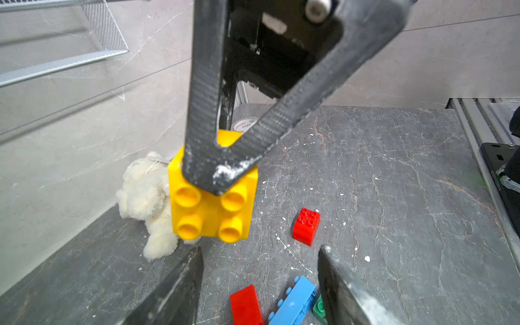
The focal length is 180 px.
Prompt: A helper must lay a rope straight from the camera to one object. Which requires the shortest rope, the plush toy or the yellow brick at pixel (206, 214)?
(a) the yellow brick
(b) the plush toy
Response: a

Prompt: Suppose one were moved onto the camera's line of sight to the other, both keeping their distances. Which of the yellow brick at pixel (206, 214) or the plush toy would do the blocking?
(a) the plush toy
(b) the yellow brick
Response: b

Prompt: Which side of the plush toy do I put my fingers on to slide it farther from the gripper, right or left, in the camera view?
(a) left
(b) right
Response: b

